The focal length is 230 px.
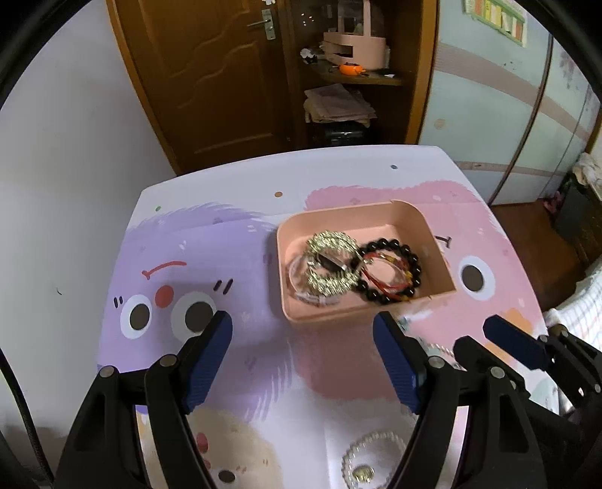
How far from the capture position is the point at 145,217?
362mm

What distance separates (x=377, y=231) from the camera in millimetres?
300

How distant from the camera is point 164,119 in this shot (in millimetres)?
1058

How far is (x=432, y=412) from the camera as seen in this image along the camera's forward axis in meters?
0.048

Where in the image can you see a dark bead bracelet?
(412, 271)

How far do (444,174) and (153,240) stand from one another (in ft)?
1.767

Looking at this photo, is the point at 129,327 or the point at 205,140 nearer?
the point at 129,327

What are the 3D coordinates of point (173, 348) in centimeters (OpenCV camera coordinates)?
(-15.3, 11.3, 23.5)

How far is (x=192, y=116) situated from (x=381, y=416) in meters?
1.539

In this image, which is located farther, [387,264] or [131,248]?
[131,248]

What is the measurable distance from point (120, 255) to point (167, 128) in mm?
1236

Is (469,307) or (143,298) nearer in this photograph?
(469,307)

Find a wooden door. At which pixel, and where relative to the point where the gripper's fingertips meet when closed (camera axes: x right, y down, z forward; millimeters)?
(211, 75), offset (-484, -1018, 787)

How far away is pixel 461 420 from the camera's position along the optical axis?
0.157 meters

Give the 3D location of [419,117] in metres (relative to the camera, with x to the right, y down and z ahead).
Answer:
(0.430, -0.495, 0.643)

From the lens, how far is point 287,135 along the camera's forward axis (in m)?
1.348

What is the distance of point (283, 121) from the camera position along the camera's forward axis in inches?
49.61

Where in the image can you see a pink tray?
(437, 241)

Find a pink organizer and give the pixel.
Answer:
(354, 45)

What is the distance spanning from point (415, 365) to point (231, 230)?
0.987 feet

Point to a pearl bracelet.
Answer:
(371, 455)

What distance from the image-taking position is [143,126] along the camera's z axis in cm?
96.5
